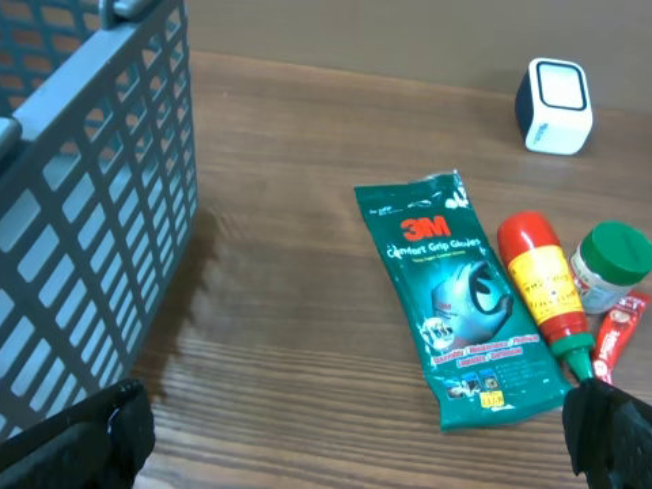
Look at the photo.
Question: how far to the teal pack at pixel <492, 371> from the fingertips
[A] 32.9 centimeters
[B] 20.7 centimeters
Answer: A

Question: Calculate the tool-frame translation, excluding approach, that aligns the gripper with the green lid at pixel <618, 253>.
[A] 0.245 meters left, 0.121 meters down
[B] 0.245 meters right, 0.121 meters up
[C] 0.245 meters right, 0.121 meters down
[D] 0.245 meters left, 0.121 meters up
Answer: C

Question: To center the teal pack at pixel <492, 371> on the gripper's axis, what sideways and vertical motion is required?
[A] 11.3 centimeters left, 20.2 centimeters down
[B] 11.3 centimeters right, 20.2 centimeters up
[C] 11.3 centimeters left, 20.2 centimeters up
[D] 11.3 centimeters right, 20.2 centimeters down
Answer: D

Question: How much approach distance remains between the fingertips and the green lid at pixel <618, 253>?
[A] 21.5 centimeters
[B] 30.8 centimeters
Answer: B

